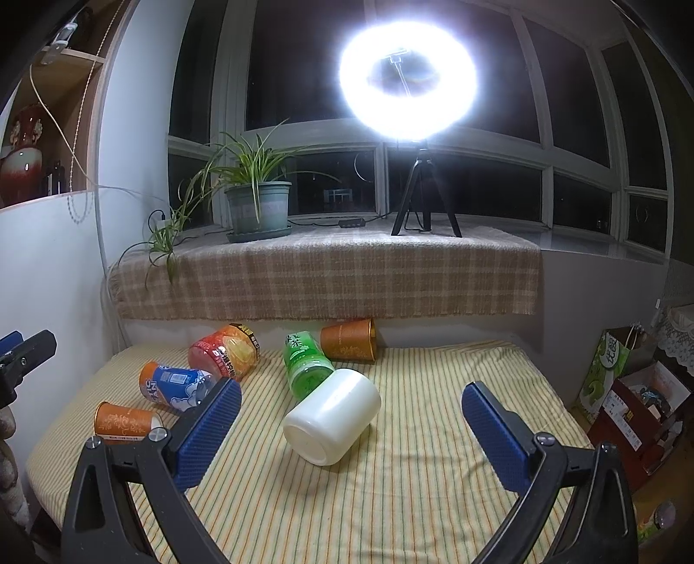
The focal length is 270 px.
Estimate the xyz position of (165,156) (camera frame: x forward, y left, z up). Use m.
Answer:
(0.615, 0.591, 0.464)

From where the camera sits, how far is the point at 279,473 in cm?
23.5

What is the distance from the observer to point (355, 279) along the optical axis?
434 mm

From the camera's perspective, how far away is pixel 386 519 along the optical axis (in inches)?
7.17

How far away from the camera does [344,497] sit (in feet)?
0.683

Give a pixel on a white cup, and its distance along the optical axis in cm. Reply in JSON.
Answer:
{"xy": [332, 421], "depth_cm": 23.5}

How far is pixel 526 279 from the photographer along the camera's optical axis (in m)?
0.414

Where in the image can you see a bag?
[607, 373]

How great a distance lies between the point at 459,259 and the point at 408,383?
21.7cm

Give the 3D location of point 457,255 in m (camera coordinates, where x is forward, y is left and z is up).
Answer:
(0.412, -0.179, 0.075)

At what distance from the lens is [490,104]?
91.2 centimetres

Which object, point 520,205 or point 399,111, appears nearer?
point 399,111

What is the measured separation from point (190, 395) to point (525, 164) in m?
1.524

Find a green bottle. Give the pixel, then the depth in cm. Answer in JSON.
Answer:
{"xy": [306, 365], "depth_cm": 32.6}

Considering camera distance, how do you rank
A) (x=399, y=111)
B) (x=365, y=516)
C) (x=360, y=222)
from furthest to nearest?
(x=360, y=222)
(x=399, y=111)
(x=365, y=516)

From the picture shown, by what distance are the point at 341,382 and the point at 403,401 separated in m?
0.114

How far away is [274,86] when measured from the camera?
93.1 cm

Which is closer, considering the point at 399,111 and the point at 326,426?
the point at 326,426

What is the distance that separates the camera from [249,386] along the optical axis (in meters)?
0.378

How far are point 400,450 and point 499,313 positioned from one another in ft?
1.069
